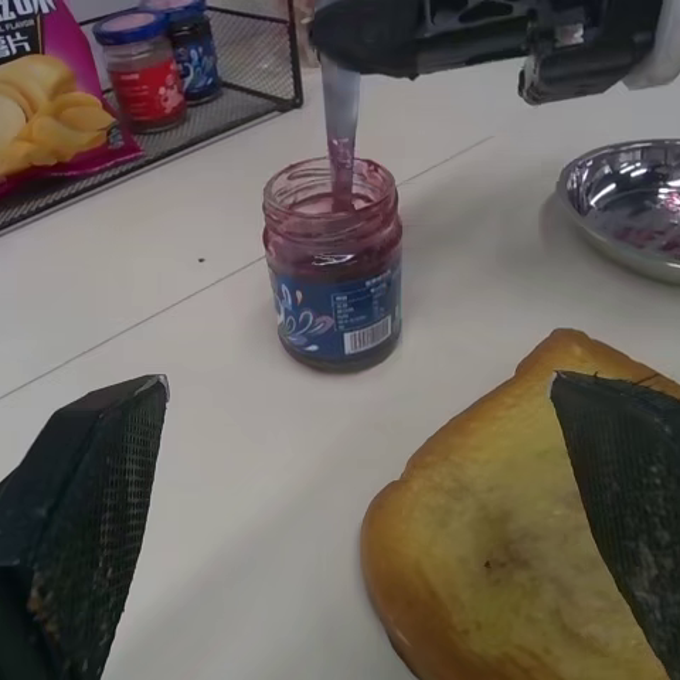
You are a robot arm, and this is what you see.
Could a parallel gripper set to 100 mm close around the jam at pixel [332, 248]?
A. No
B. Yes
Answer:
B
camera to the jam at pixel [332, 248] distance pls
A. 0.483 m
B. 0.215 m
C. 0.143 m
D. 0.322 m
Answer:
B
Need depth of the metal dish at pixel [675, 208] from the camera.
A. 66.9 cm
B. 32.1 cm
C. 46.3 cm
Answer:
B
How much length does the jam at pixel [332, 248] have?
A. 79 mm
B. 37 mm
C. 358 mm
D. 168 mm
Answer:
A
